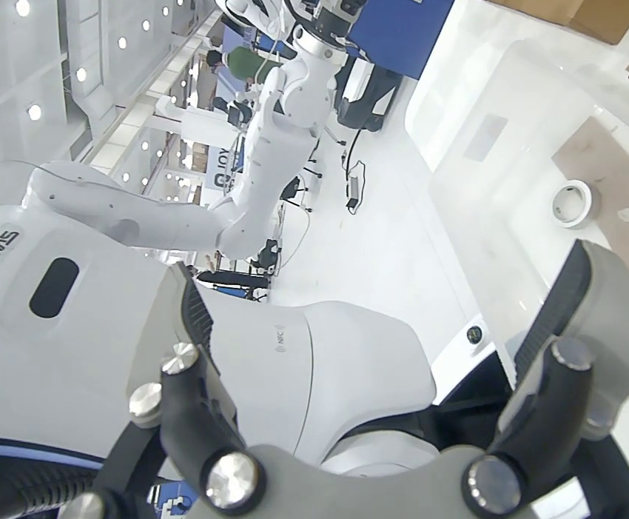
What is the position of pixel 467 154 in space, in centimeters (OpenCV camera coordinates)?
(18.6, -12.6, 39.9)

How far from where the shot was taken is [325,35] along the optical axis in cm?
48.8

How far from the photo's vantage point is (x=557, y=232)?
0.346 m

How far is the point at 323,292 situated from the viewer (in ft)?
8.937

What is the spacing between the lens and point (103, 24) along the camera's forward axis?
470.8 cm

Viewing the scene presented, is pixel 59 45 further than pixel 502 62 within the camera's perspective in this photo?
Yes

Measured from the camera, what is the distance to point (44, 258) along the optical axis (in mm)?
344

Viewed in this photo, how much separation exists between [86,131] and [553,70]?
5980 mm

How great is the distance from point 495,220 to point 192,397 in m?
0.443

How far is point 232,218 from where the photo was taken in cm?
67.7

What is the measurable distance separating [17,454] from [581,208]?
53.2 cm

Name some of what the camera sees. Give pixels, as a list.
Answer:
- clear tray (525, 154)
- white ring (573, 202)

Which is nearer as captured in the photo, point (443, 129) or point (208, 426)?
point (208, 426)

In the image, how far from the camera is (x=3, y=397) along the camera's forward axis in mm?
277

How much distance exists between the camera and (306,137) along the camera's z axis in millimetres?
575

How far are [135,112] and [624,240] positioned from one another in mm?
6262

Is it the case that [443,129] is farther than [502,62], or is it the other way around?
[443,129]

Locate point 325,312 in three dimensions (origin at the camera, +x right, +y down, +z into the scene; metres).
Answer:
(0.022, 0.073, 0.509)
